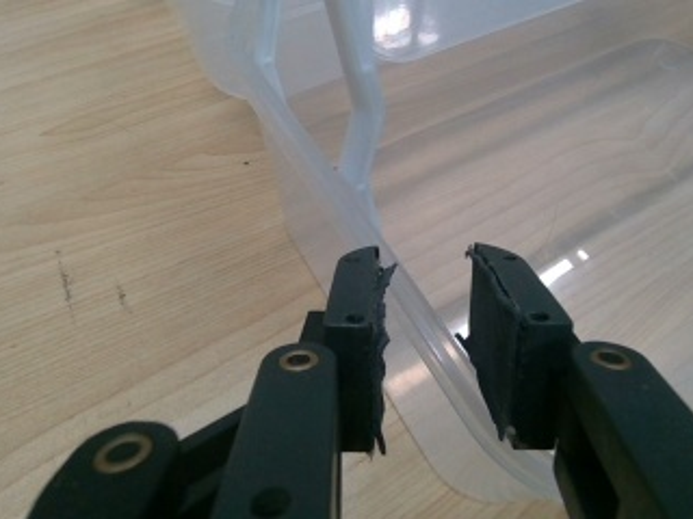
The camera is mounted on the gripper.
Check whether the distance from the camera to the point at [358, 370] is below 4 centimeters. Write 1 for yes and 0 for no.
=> 0
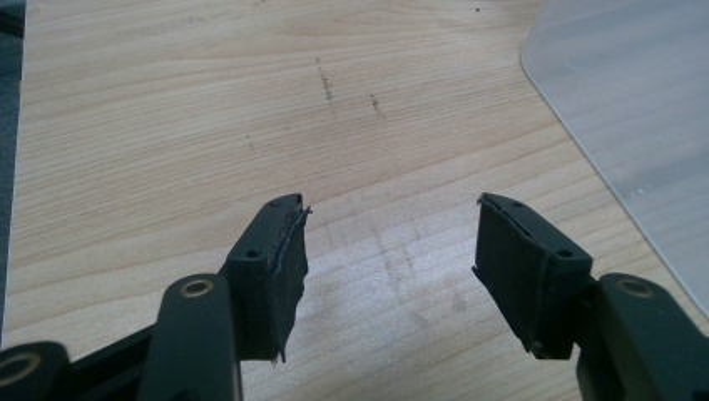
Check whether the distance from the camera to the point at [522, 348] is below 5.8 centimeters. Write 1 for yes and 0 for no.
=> 0
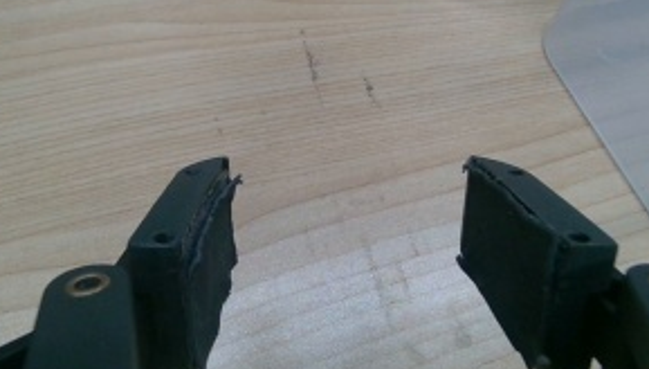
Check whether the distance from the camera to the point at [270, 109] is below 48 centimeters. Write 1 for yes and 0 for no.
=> 1
